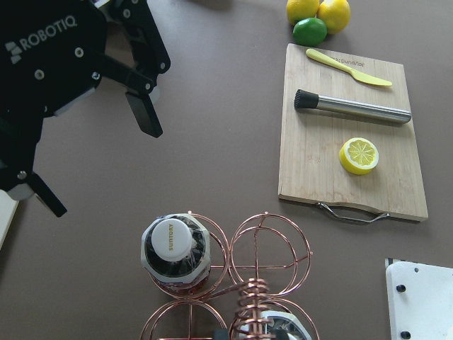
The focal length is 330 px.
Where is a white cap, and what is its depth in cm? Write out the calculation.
Location: (170, 236)
Edges: (171, 218), (171, 261)
Apparent span = 261 - 218 = 43 px
Physical span ≈ 3.6 cm
Distance from the camera = focal length × physical span / apparent span = 330 × 3.6 / 43 = 27.6 cm
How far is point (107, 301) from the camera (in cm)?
42.3
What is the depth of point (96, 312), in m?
0.416
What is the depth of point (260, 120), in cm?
57.6
